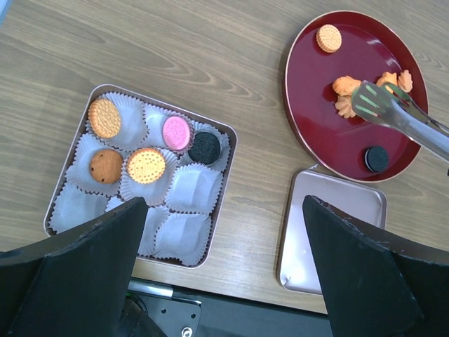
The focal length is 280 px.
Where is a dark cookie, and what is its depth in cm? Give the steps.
Location: (205, 151)
Endpoints: (200, 162), (212, 134)
Size in pixels = sqrt((212 - 200)^2 + (162 - 134)^2) = 30 px
Real size: about 4.2 cm
Depth = focal length * real size / size in pixels = 280 * 4.2 / 30 = 39.2 cm
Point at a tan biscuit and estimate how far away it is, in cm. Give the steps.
Location: (103, 116)
Endpoints: (97, 99), (111, 137)
Size in pixels = sqrt((111 - 97)^2 + (137 - 99)^2) = 40 px
Real size: about 4.6 cm
Depth = focal length * real size / size in pixels = 280 * 4.6 / 40 = 32.2 cm
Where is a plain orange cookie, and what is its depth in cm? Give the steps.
Location: (145, 166)
Endpoints: (127, 166), (165, 166)
Size in pixels = 165 - 127 = 38 px
Real size: about 4.5 cm
Depth = focal length * real size / size in pixels = 280 * 4.5 / 38 = 33.2 cm
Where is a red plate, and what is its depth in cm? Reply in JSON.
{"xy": [372, 50], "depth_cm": 50.1}
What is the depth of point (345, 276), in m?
0.097
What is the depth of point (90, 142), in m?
0.327
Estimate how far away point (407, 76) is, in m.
0.496
